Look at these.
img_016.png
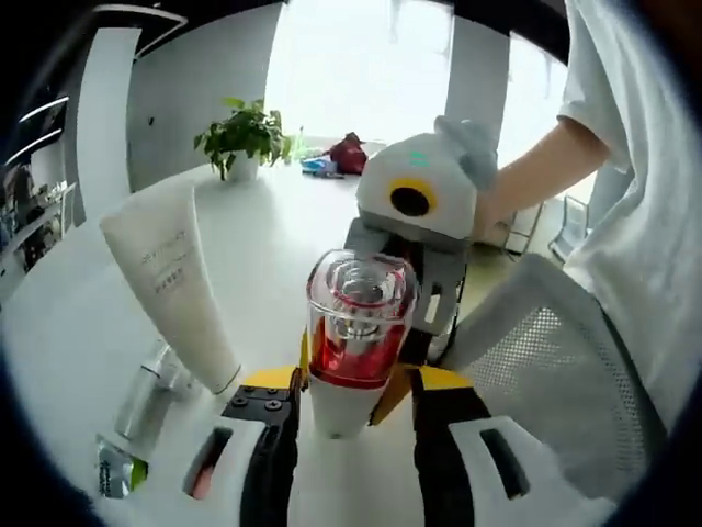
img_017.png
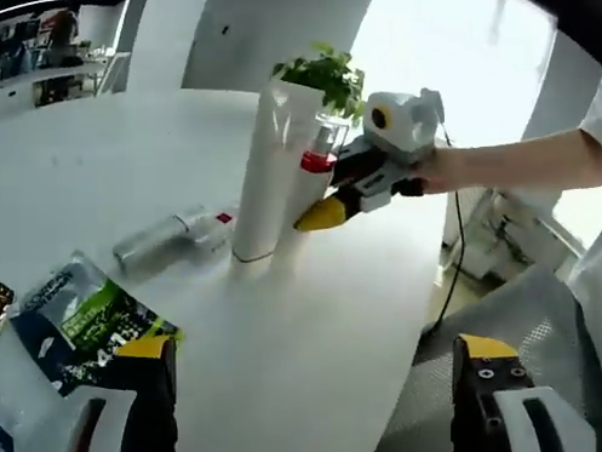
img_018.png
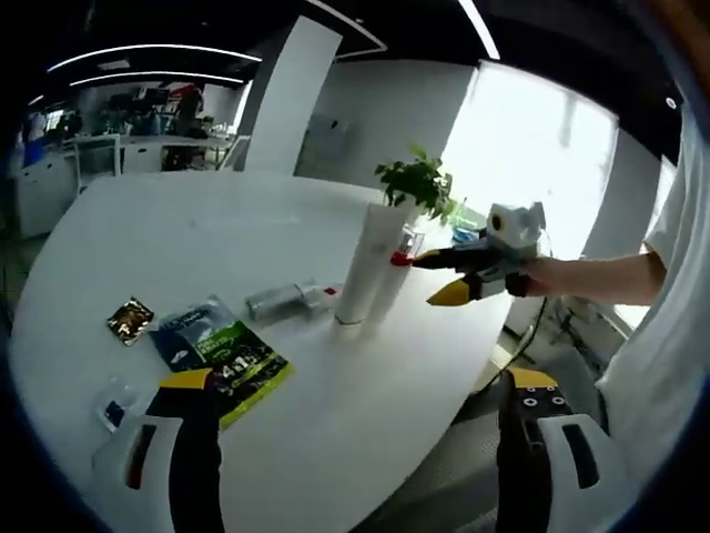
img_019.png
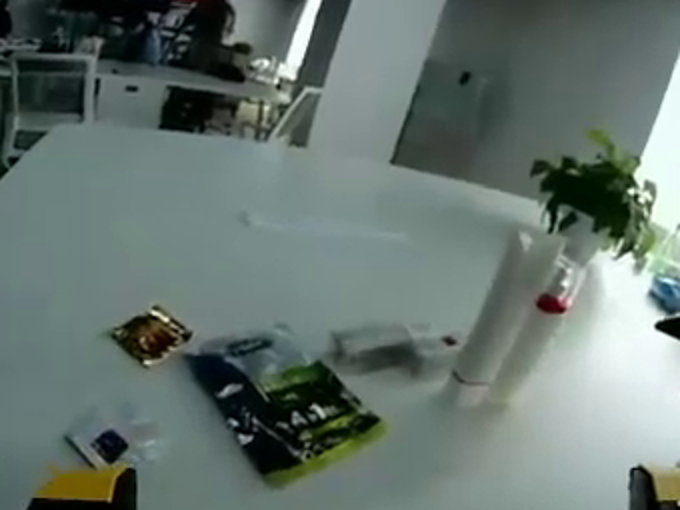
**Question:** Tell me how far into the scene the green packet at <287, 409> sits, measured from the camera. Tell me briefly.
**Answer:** About 330 mm.

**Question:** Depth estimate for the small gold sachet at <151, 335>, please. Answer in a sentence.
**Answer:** Its depth is about 364 mm.

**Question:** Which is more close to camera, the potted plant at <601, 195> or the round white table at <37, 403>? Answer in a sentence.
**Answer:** The round white table is closest.

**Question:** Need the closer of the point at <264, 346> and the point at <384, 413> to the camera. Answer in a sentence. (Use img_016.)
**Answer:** It's the point at <384, 413>.

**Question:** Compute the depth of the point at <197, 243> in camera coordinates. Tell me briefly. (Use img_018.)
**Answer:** Maybe 379 mm.

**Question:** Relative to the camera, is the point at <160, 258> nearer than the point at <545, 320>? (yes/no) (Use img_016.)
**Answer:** Yes

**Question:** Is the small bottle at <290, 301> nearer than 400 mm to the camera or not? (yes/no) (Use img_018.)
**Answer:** Yes

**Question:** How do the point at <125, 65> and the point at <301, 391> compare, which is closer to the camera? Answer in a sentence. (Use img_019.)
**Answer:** The point at <301, 391> is nearer.

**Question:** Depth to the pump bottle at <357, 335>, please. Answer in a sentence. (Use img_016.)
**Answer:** The depth is 84 mm.

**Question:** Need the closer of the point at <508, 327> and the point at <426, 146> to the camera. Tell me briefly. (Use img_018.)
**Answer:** The point at <508, 327>.

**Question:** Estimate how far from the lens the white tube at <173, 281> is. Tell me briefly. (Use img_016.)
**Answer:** Estimated at 97 mm.

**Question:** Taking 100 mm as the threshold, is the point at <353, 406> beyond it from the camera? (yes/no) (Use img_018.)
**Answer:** Yes

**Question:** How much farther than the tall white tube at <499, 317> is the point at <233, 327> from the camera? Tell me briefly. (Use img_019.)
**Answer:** Roughly 72 mm.

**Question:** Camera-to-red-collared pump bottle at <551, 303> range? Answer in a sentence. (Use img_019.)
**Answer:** I'd say 353 mm.

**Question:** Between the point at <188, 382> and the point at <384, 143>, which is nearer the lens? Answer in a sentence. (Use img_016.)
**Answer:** It's the point at <188, 382>.

